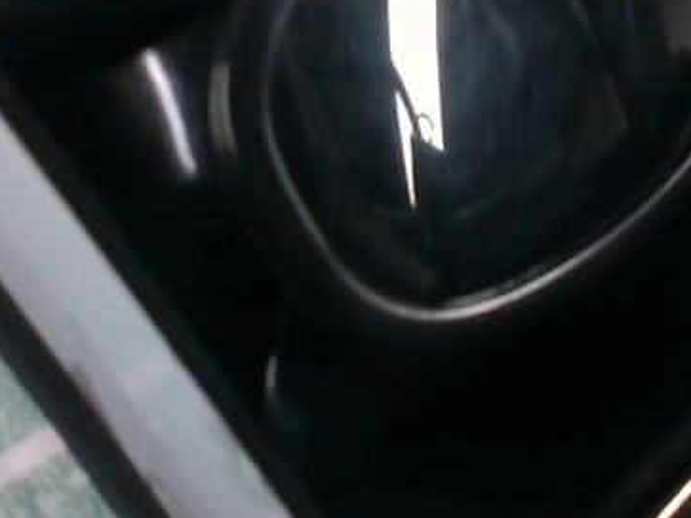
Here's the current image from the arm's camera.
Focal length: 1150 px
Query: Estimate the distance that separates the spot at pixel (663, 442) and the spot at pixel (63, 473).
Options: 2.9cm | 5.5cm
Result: 5.5cm
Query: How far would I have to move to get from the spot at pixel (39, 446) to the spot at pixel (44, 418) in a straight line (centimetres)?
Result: 0.3cm
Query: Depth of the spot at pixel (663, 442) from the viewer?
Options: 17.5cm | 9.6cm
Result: 9.6cm
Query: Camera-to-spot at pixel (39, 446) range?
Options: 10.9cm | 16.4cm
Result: 10.9cm
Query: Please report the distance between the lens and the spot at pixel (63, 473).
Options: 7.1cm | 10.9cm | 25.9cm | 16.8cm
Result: 10.9cm
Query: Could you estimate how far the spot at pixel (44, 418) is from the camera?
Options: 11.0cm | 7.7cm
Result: 11.0cm
